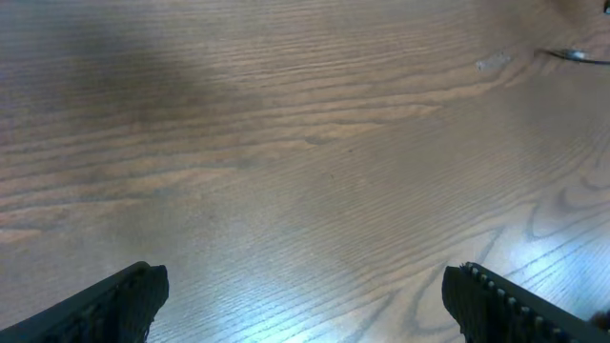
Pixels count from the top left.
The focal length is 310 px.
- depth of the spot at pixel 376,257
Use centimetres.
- 34.0 cm
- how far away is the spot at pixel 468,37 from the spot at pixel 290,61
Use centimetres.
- 29.9 cm
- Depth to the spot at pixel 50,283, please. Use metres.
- 0.234 m
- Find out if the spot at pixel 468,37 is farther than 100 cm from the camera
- nope
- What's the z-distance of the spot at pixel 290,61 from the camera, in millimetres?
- 345 mm
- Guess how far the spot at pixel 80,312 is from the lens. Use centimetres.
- 6.3 cm
